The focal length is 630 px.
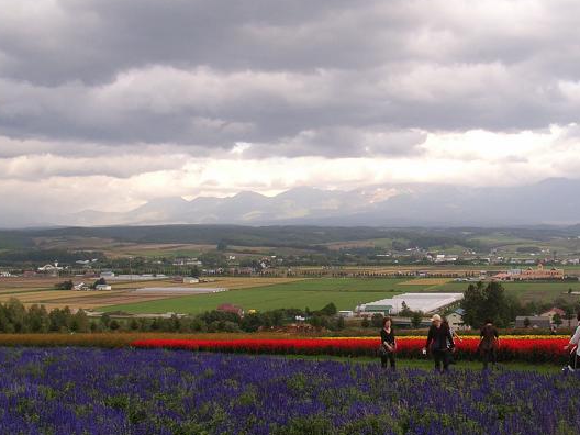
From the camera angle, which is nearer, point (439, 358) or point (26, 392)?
point (26, 392)

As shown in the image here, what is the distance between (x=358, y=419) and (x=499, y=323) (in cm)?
3996

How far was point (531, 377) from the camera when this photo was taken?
38.9ft

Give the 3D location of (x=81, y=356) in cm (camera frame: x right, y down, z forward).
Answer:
(-598, 404, 1879)

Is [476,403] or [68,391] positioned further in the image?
[68,391]

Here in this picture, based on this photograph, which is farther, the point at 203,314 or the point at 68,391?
the point at 203,314

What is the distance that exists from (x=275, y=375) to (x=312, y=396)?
276 centimetres

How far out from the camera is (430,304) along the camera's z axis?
254 feet

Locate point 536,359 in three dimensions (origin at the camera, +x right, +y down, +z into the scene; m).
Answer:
(8.16, 4.73, 20.04)

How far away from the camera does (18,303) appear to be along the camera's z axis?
167 feet

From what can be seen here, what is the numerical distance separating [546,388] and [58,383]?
9015mm

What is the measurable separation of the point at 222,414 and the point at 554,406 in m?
4.44

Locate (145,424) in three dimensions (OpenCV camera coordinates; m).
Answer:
(-1.81, 2.63, 8.14)

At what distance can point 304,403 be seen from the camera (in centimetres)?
922

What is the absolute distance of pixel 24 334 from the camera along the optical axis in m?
37.5

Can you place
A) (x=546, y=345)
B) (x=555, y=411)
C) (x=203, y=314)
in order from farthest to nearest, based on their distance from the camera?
(x=203, y=314) > (x=546, y=345) > (x=555, y=411)

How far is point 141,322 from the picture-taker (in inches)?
1964

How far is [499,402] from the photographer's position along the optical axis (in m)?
9.04

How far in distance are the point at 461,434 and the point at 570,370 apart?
7.71m

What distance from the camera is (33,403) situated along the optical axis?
9.57 meters

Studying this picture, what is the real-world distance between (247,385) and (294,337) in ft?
62.1

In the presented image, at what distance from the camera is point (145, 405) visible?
9.52 meters

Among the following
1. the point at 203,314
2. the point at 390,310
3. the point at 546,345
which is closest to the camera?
the point at 546,345
